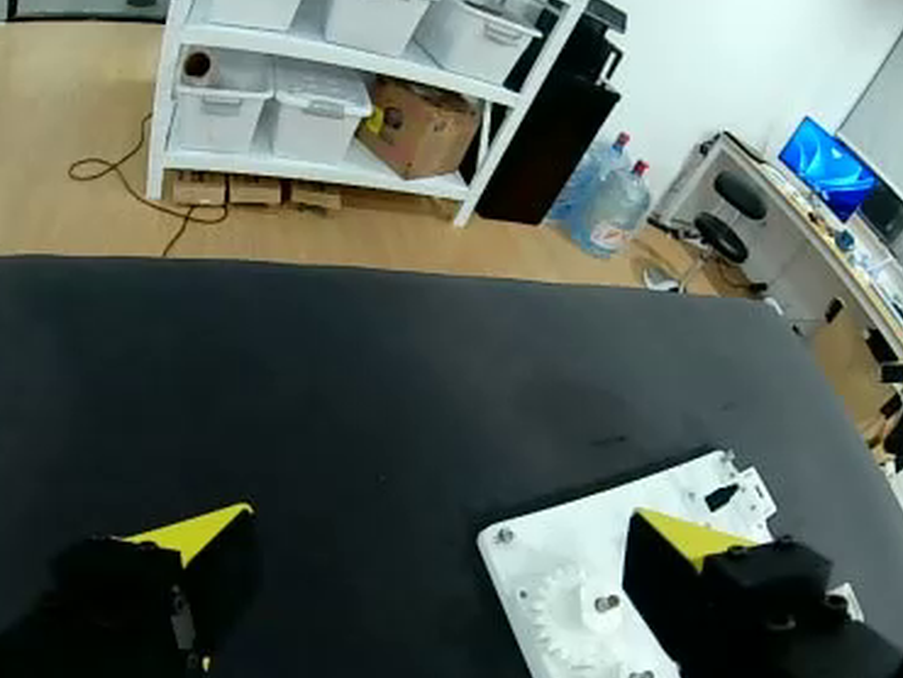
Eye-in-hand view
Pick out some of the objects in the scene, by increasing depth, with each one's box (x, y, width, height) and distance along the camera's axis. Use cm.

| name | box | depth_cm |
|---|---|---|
| white storage bin | [173, 51, 100, 103] | 128.1 |
| white storage bin | [273, 59, 98, 104] | 138.4 |
| cardboard box | [171, 171, 56, 34] | 138.8 |
| cardboard box | [229, 173, 54, 32] | 144.6 |
| cardboard box | [356, 78, 125, 100] | 151.9 |
| cardboard box | [290, 180, 52, 30] | 154.4 |
| white metal shelf | [166, 122, 303, 80] | 159.0 |
| black office chair | [644, 171, 122, 122] | 198.1 |
| large plastic water bottle | [571, 161, 81, 98] | 202.8 |
| large plastic water bottle | [547, 132, 83, 90] | 202.9 |
| computer monitor | [781, 117, 98, 105] | 230.8 |

